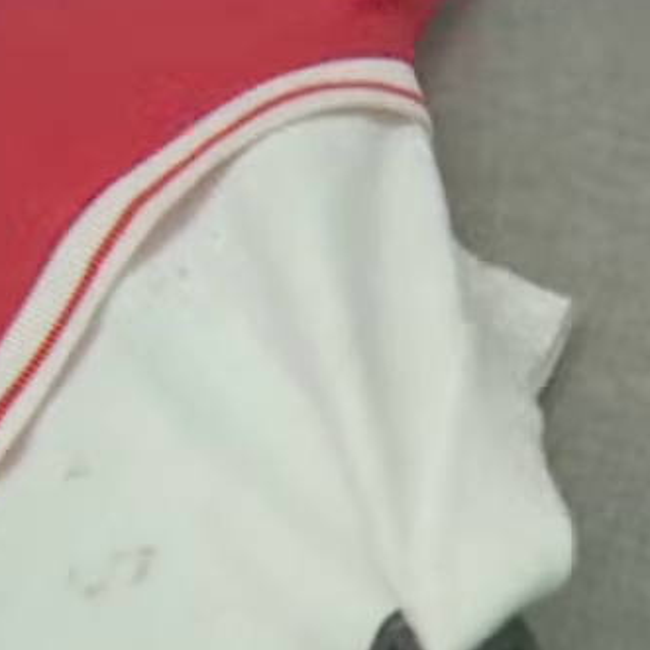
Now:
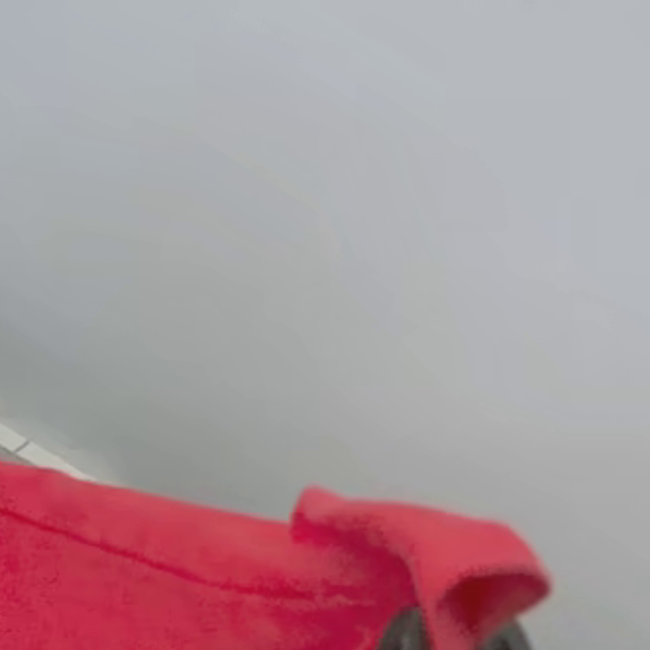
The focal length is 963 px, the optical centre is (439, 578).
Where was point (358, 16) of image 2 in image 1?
out of view
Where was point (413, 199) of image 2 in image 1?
out of view
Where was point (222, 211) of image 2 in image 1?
out of view
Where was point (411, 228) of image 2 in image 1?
out of view
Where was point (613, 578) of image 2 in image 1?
out of view
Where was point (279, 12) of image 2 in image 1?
out of view
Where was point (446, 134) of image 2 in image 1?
out of view
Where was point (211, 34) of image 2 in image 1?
out of view
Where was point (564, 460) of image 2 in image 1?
out of view
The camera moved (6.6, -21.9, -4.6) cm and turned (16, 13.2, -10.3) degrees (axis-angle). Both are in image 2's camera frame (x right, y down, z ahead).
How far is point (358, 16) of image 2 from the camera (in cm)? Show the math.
Match in image 1: out of view, so can't triangulate
Depth ≈ 42.2 cm
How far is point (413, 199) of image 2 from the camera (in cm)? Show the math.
Match in image 1: out of view, so can't triangulate
Depth ≈ 46.3 cm
